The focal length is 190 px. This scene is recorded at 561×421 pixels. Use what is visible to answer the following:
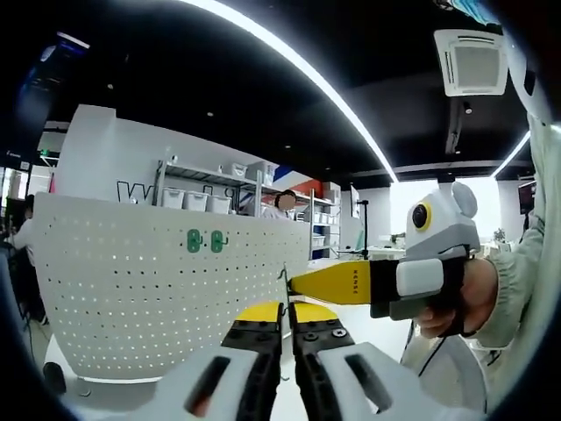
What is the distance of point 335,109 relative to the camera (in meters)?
2.477

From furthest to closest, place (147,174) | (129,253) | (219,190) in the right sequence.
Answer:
(219,190) > (147,174) > (129,253)

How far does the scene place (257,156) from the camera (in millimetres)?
3705

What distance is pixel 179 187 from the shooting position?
8.110 ft

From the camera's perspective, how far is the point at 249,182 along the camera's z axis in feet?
9.285

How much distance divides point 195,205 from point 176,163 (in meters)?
0.592

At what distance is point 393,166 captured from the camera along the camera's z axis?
4.343 m

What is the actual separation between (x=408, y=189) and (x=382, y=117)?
3339mm

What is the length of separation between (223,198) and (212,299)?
232.0 centimetres

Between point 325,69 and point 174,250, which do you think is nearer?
point 174,250

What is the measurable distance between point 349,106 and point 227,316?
7.908 ft

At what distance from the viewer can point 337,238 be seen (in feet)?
15.485

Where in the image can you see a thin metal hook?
[286,282]

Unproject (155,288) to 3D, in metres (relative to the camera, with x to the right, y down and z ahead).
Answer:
(-0.224, 0.131, 0.250)

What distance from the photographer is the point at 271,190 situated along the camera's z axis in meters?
3.207

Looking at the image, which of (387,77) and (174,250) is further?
(387,77)

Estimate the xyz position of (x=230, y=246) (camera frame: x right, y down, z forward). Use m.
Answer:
(-0.111, 0.068, 0.373)

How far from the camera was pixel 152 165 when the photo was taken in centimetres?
214.8
